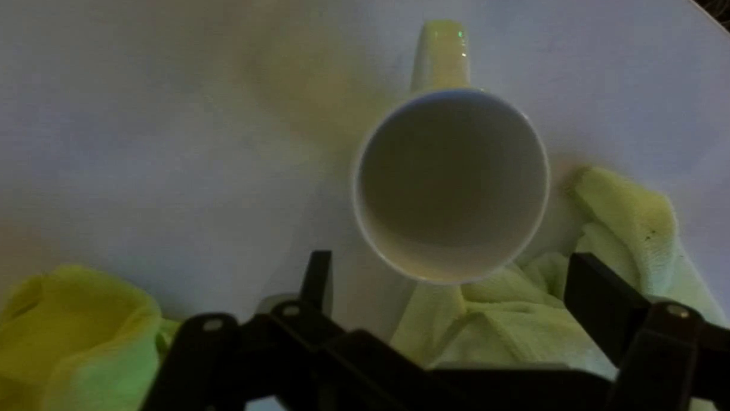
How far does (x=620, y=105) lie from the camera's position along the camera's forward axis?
0.902 feet

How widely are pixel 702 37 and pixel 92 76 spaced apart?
0.37 metres

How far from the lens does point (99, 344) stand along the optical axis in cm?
24.2

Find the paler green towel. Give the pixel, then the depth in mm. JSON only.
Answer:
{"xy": [516, 325], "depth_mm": 249}

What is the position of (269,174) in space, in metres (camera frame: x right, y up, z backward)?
(-0.061, 0.020, -0.280)

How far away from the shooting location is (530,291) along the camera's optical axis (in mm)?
279

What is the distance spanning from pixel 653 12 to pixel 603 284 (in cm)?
21.6

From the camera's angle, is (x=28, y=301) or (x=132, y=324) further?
(x=28, y=301)

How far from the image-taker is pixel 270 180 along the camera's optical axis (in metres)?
0.28

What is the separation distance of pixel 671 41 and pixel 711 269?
15.5cm

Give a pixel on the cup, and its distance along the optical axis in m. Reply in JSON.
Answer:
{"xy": [450, 185], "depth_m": 0.276}

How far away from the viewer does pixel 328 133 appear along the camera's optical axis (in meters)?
0.28

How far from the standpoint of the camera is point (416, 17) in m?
0.26

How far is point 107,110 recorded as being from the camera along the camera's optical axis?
0.27 metres

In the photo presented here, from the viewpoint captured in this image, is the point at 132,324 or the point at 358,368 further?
the point at 132,324

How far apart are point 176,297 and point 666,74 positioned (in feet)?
1.13

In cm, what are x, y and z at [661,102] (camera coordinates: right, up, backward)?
(18.6, 6.5, -27.5)

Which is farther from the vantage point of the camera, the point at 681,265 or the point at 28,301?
the point at 681,265

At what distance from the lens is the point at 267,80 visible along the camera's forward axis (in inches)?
10.59
